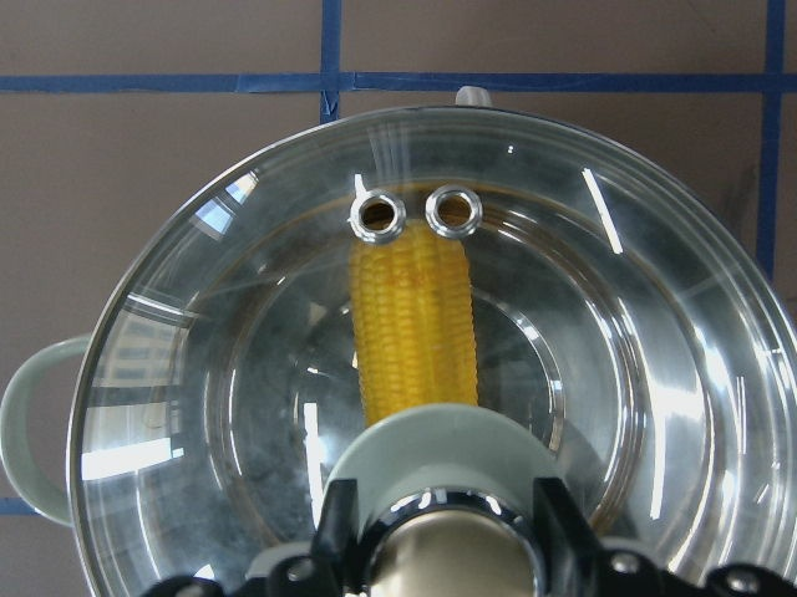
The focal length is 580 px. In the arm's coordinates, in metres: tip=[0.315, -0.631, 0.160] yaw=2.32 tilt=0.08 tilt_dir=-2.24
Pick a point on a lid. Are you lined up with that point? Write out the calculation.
Lid: at (635, 338)
Where the gripper would land: (445, 510)
Gap right in the image: about 0.084 m
Gap up in the image: about 0.039 m
Image right, in the arm's axes = (cos(yaw), sin(yaw)) = (cos(2.32), sin(2.32)) = (-0.681, 0.732)
Image up, in the arm's axes = (-sin(yaw), cos(yaw)) = (-0.732, -0.681)
Move = gap right * image right + gap up * image up = 0.084 * (-0.681, 0.732) + 0.039 * (-0.732, -0.681) = (-0.086, 0.035) m
New position = tip + move = (0.315, -0.631) + (-0.086, 0.035) = (0.229, -0.596) m
Length of the move = sqrt((-0.086)^2 + 0.035^2) = 0.093 m
Lined up (within 0.02 m)? 0.093 >= 0.02, so no
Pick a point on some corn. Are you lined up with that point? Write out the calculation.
Corn: at (411, 282)
Where the gripper would land: (445, 510)
Gap right in the image: about -0.009 m
Gap up in the image: about 0.064 m
Image right, in the arm's axes = (cos(yaw), sin(yaw)) = (cos(2.32), sin(2.32)) = (-0.681, 0.732)
Image up, in the arm's axes = (-sin(yaw), cos(yaw)) = (-0.732, -0.681)
Move = gap right * image right + gap up * image up = -0.009 * (-0.681, 0.732) + 0.064 * (-0.732, -0.681) = (-0.041, -0.050) m
New position = tip + move = (0.315, -0.631) + (-0.041, -0.050) = (0.274, -0.681) m
Length of the move = sqrt((-0.041)^2 + (-0.050)^2) = 0.065 m
Lined up (within 0.02 m)? 0.065 >= 0.02, so no
